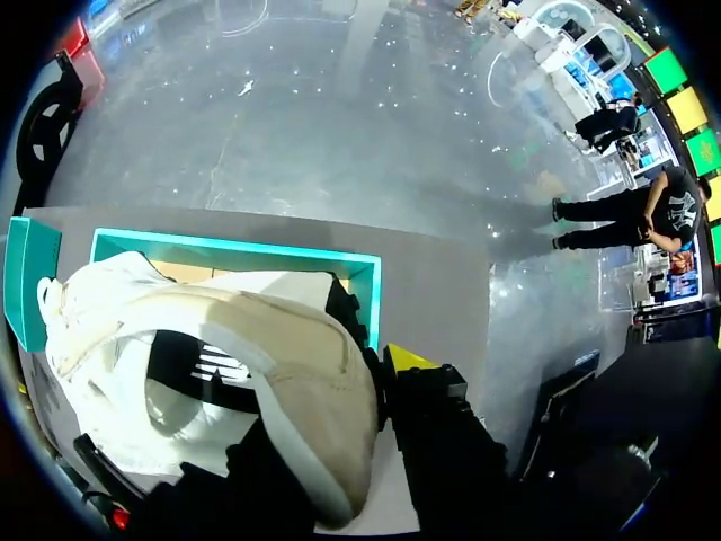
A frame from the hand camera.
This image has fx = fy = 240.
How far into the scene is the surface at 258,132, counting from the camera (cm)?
approx. 116.0 cm
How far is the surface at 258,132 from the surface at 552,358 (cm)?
approx. 276.0 cm
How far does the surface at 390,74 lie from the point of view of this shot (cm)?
approx. 148.7 cm
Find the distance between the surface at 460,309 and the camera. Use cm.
approx. 40.7 cm
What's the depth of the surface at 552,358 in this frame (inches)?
approx. 56.6 in
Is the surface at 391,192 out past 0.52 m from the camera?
yes
